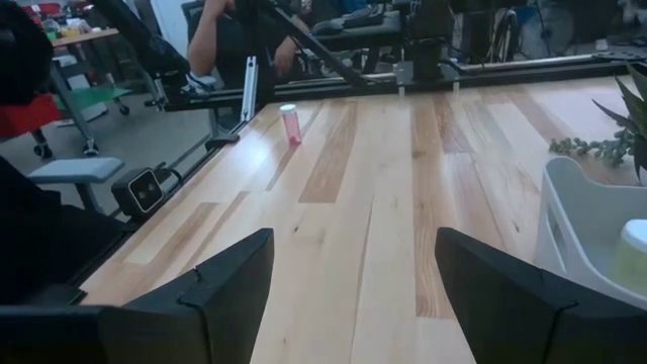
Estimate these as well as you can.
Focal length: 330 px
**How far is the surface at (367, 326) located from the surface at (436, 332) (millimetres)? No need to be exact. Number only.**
50

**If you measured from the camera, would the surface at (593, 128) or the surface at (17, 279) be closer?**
surface at (17, 279)

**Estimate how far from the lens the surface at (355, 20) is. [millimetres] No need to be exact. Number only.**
1283

